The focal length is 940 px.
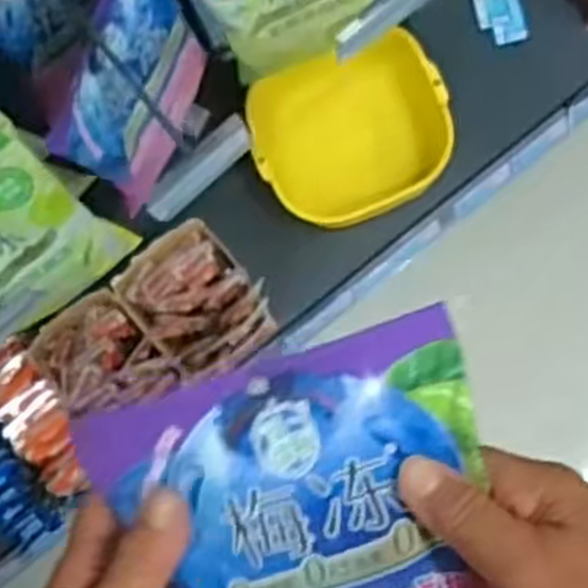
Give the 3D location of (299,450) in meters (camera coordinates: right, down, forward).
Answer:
(0.002, 0.064, 0.378)

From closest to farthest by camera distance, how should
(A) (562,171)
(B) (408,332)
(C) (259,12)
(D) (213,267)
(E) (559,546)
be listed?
(E) (559,546)
(B) (408,332)
(C) (259,12)
(D) (213,267)
(A) (562,171)

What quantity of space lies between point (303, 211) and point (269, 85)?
0.150 metres

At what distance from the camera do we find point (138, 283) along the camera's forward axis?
3.266 feet

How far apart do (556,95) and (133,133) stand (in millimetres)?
578

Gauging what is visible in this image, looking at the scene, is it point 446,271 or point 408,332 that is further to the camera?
point 446,271

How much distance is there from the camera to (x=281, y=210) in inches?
44.31

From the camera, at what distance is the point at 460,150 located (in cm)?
115.5

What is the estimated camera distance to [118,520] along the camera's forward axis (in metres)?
0.399

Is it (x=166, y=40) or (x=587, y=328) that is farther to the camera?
(x=587, y=328)

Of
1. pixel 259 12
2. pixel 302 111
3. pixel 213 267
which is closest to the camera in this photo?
pixel 259 12

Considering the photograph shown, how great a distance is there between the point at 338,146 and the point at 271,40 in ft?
1.142

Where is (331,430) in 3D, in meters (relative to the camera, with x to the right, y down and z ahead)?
(0.015, 0.055, 0.377)

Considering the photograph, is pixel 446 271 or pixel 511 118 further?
pixel 446 271

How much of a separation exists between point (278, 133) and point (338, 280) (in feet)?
0.614

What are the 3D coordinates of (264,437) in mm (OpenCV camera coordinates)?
(-12, 59, 383)

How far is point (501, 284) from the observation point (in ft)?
5.137

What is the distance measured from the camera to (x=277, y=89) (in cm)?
112.9

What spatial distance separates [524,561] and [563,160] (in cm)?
123.3

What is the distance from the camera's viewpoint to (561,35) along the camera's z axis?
112.8 centimetres

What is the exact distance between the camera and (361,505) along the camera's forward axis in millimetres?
382

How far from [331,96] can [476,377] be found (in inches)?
27.44

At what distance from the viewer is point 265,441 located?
1.258 ft
